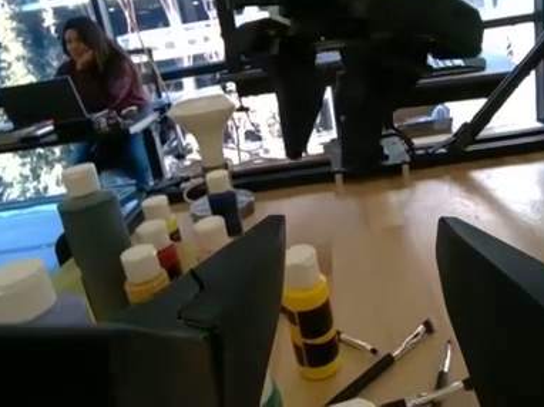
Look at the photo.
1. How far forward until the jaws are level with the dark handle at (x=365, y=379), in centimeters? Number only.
16.1
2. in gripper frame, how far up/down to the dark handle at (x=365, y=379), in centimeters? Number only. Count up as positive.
-21.1
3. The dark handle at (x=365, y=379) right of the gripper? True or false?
True.
